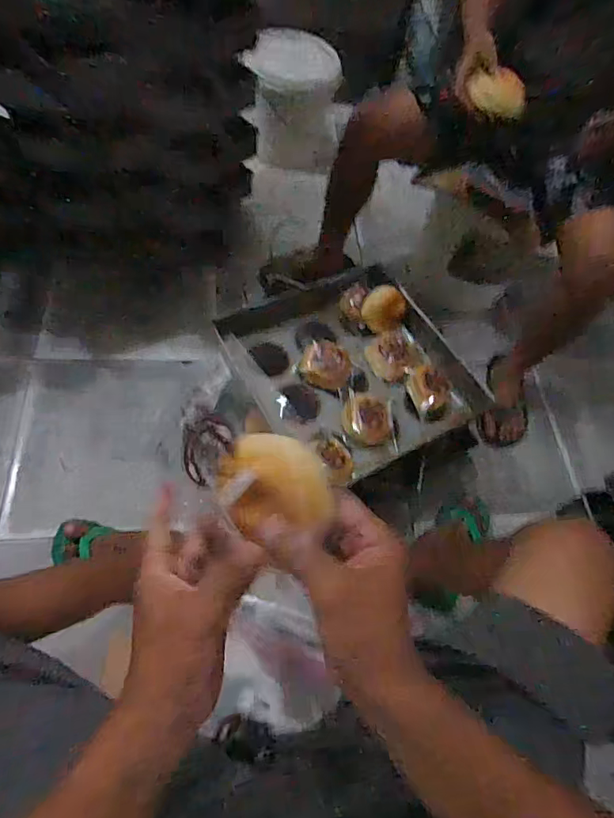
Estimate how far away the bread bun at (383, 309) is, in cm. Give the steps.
Edges: (383, 284), (383, 332)
True size ≈ 10.1 cm
Size in the image = 332 - 284 = 48 px
Focal length ≈ 490 px
Distance from the camera = focal length × true size / size in the image = 490 × 10.1 / 48 = 103.1 cm
